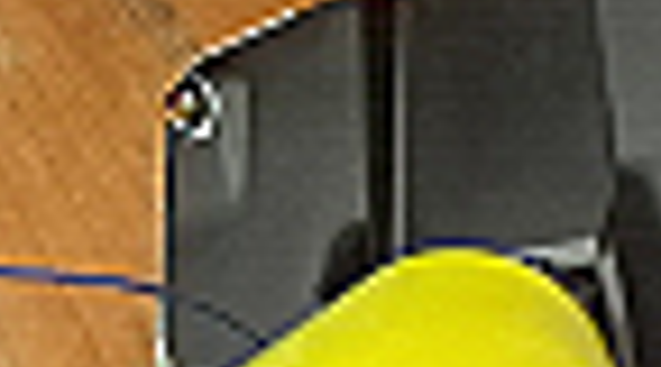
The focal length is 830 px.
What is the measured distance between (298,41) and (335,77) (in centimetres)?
5.0

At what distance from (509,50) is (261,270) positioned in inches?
9.38

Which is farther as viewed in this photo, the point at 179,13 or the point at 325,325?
the point at 179,13

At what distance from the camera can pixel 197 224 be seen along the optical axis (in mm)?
677

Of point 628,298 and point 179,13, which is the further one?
point 179,13

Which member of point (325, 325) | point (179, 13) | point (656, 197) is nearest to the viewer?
point (325, 325)

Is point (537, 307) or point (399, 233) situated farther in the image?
point (399, 233)

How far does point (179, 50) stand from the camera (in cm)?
117.7

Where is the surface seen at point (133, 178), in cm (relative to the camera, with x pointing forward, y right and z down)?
(122.3, -26.3, -0.8)

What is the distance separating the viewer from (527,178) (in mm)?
507

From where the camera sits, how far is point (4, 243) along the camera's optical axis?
1.414 m

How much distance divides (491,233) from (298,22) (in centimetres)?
22.9

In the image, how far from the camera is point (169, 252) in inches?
27.41

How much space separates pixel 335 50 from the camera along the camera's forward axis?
0.598 m

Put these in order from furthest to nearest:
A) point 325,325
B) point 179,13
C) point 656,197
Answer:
point 179,13, point 656,197, point 325,325

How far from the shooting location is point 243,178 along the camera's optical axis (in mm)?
646

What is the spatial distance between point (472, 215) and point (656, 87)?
0.485 ft

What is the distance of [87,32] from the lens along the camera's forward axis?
1302mm

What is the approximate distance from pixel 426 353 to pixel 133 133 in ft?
3.747

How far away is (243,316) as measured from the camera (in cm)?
63.4

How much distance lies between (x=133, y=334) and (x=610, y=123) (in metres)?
0.883

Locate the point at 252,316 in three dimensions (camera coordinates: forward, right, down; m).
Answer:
(0.625, -0.052, 0.095)

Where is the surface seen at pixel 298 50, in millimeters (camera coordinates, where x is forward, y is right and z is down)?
(623, -22, -98)
